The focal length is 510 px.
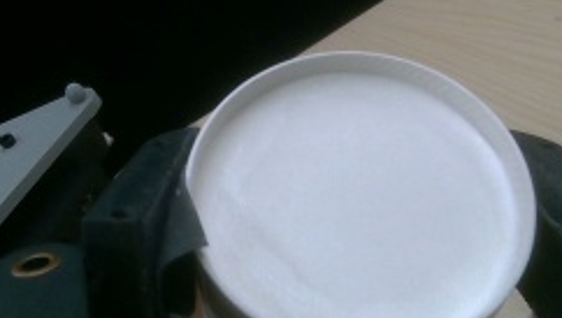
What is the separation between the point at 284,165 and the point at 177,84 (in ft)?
2.31

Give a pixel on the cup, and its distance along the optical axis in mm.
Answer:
(354, 198), 82 mm

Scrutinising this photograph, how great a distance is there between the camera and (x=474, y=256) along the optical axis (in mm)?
75

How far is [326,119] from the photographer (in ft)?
0.30

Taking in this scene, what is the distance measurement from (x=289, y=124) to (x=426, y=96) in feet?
0.09

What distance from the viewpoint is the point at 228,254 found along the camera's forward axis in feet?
0.25

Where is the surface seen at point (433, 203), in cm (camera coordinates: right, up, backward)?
(2.5, -0.7, -8.1)

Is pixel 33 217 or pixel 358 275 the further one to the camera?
pixel 33 217

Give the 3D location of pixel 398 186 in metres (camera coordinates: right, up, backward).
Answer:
(0.019, -0.005, -0.083)

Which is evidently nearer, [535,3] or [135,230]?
[135,230]

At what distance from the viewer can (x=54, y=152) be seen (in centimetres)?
16.3

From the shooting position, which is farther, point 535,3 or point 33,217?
point 535,3

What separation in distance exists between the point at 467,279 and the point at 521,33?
0.39 m

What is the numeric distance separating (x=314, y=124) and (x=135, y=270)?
3.9cm

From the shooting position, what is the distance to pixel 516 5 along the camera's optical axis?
16.97 inches

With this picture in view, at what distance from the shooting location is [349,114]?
9.2 centimetres

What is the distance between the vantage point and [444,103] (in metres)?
0.09

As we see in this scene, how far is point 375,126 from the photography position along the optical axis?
0.09 meters
